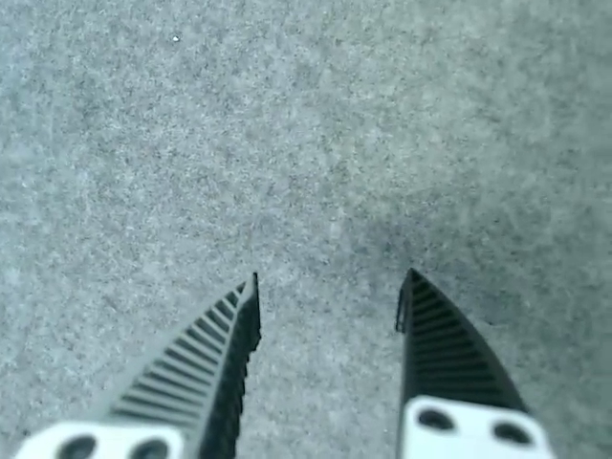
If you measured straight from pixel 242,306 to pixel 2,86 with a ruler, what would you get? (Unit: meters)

roughly 0.179 meters

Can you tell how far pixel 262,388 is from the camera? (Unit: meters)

roughly 0.187 meters

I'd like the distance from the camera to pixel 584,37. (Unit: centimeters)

roughly 16.6 centimeters

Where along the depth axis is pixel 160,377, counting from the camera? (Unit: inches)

roughly 3.5 inches

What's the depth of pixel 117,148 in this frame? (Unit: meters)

roughly 0.195 meters

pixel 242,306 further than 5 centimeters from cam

yes

